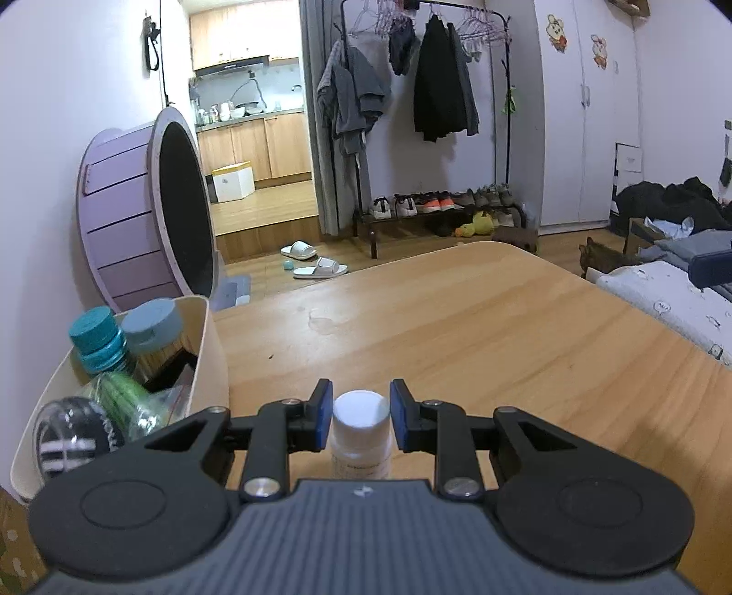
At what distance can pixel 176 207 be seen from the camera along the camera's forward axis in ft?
4.606

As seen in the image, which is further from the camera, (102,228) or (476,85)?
(476,85)

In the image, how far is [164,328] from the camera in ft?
0.712

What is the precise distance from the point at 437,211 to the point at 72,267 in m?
1.761

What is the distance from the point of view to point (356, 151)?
1.571 metres

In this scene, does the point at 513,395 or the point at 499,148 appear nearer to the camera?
the point at 513,395

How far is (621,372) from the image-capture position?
22.8 centimetres

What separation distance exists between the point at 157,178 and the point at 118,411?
869 millimetres

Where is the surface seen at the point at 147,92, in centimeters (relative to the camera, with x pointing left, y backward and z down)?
(130.0, -144.2, -129.4)

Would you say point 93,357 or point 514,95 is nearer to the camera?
point 93,357

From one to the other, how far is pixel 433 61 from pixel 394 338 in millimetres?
1689

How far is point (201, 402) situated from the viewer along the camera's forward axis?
0.563 feet

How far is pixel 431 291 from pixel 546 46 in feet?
6.536

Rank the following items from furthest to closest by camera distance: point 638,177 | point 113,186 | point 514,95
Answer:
1. point 638,177
2. point 514,95
3. point 113,186

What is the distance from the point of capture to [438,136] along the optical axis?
1.827 m

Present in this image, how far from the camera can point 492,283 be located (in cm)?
38.2

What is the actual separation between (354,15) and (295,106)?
189.5 centimetres

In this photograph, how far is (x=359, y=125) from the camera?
1.484 metres

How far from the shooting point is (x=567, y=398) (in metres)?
0.219

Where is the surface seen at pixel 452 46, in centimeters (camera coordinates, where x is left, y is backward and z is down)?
(-45.2, -130.0, -130.7)

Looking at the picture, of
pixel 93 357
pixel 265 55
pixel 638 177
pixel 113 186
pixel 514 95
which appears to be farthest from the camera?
pixel 265 55

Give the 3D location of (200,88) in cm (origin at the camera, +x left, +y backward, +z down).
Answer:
(171.0, -275.3, -229.9)

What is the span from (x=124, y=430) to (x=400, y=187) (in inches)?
79.76
